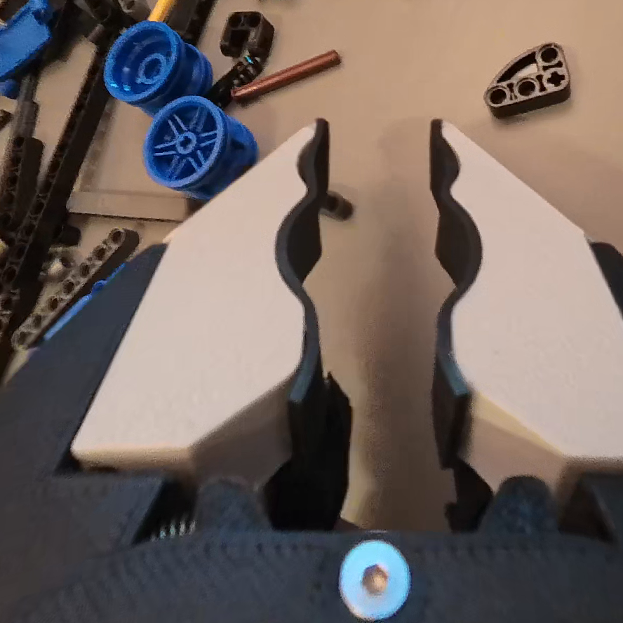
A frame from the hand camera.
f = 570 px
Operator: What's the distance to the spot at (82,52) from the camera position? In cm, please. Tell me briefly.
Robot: The depth of the spot at (82,52) is 23.1 centimeters.
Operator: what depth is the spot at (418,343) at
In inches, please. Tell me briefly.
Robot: The depth of the spot at (418,343) is 6.2 inches.
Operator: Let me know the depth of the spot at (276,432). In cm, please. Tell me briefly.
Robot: The range from the camera to the spot at (276,432) is 7.6 centimeters.
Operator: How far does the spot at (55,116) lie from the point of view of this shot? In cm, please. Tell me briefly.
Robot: The z-distance from the camera to the spot at (55,116) is 23.3 centimeters.
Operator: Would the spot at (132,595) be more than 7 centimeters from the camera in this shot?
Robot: no
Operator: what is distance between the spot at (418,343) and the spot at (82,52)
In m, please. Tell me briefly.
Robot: The estimated distance from the spot at (82,52) to the spot at (418,343) is 0.187 meters.
